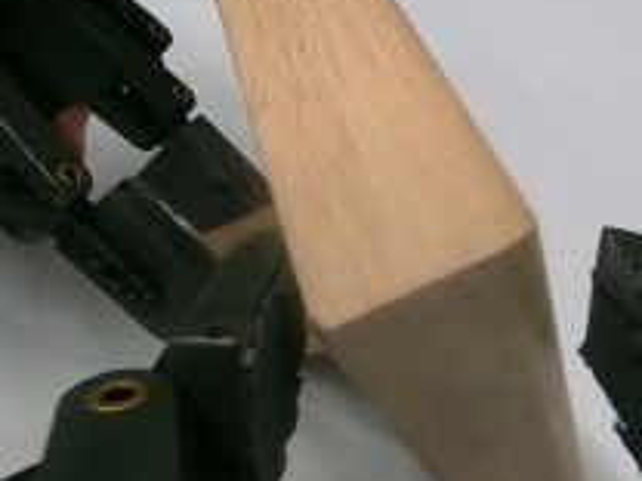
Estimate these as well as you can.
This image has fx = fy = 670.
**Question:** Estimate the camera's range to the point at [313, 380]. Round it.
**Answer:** Maybe 8 in.

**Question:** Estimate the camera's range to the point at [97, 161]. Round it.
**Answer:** Maybe 10 in.

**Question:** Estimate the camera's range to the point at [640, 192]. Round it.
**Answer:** Maybe 10 in.

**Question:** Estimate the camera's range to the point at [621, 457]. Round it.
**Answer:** Maybe 7 in.

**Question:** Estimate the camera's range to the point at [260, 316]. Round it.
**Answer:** Maybe 3 in.

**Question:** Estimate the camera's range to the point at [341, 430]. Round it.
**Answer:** Maybe 7 in.

